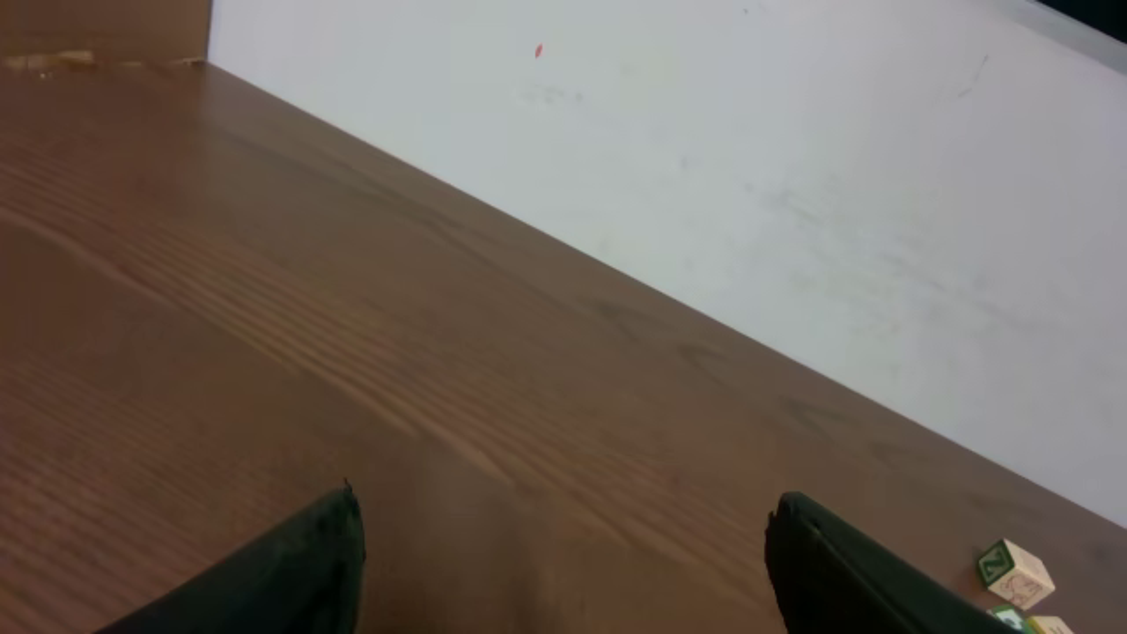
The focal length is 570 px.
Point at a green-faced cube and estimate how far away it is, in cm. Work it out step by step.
Position in the image: (1011, 571)
Opposite edges: (996, 594), (1033, 557)
Size in the image = sqrt((1033 - 996)^2 + (594 - 557)^2) = 52 px
Real size: about 3.8 cm
Distance = focal length * real size / size in the image = 570 * 3.8 / 52 = 41.7 cm
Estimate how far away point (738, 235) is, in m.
0.57
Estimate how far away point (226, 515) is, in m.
0.24
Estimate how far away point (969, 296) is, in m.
0.55
